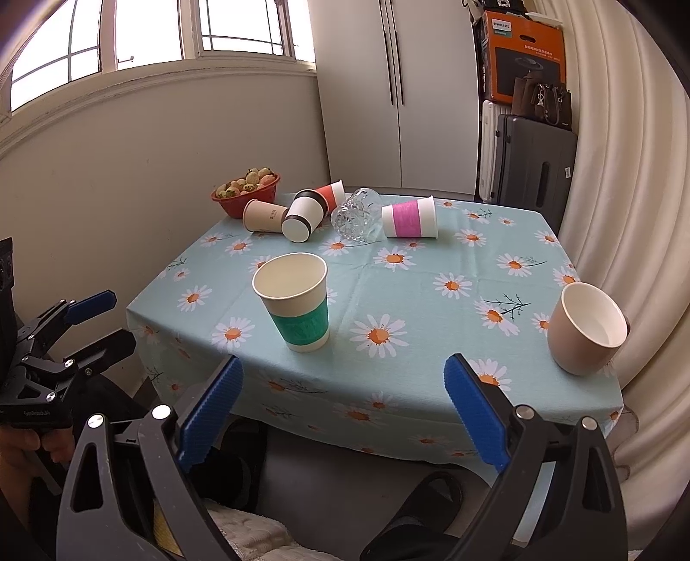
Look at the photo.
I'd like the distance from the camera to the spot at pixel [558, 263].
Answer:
0.349 meters, roughly.
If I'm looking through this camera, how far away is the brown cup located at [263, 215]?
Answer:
Roughly 0.492 meters.
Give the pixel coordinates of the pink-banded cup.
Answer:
[410, 222]
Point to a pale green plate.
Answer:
There isn't a pale green plate in this view.
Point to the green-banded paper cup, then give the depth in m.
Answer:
[298, 302], 0.232 meters
